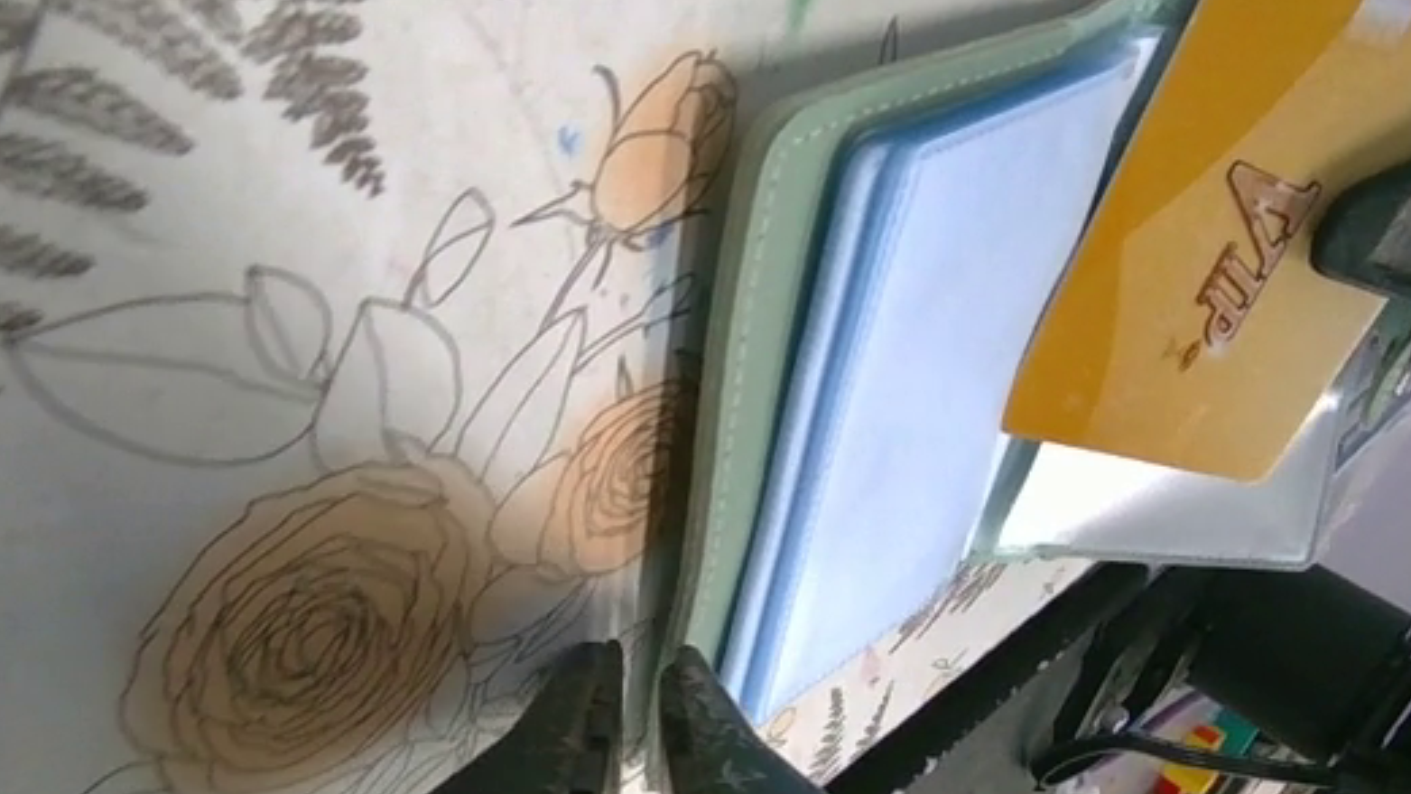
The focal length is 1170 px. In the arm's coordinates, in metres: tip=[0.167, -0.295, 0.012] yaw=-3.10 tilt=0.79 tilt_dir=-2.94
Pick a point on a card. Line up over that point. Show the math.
Card: at (1382, 23)
Where the gripper would land: (605, 646)
Error right in the picture ≈ 0.118 m
Error up in the picture ≈ 0.058 m
Picture right, in the arm's axes = (cos(yaw), sin(yaw)) = (cos(-3.10), sin(-3.10)) = (-0.999, -0.042)
Picture up, in the arm's axes = (-sin(yaw), cos(yaw)) = (0.042, -0.999)
Move = error right × picture right + error up × picture up = 0.118 × (-0.999, -0.042) + 0.058 × (0.042, -0.999) = (-0.115, -0.063) m
Target = tip + move = (0.167, -0.295) + (-0.115, -0.063) = (0.052, -0.358) m
Distance to move = √((-0.115)² + (-0.063)²) = 0.131 m
Lined up before the move (within 0.02 m)? 0.131 ≥ 0.02, so no
